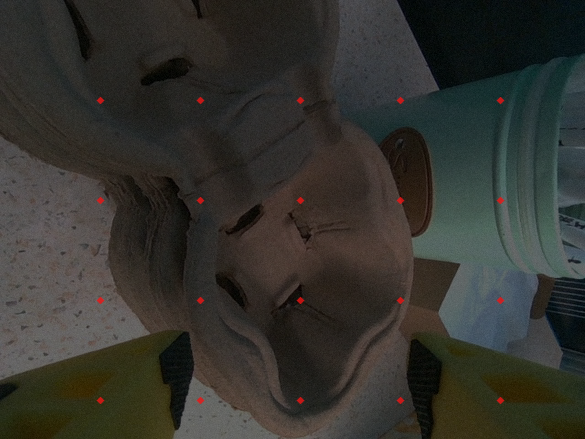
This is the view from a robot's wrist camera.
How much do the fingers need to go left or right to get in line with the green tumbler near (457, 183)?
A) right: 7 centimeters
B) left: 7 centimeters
A)
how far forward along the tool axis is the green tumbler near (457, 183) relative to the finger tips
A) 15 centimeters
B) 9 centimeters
B)
